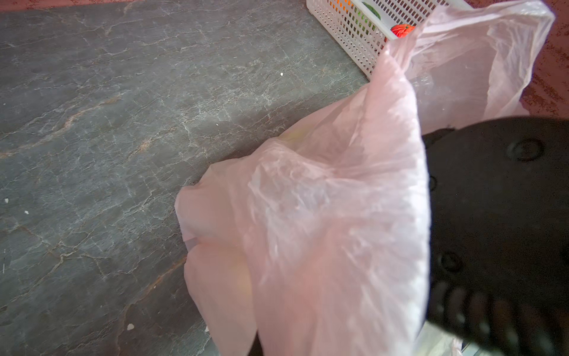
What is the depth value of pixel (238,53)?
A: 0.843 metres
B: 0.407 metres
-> B
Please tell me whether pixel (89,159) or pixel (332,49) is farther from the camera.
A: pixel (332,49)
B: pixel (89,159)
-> A
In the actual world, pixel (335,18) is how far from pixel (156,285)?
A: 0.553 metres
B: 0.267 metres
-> A
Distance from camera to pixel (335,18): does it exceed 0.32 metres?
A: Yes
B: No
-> A
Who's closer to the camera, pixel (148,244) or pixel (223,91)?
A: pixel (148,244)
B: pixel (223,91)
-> A
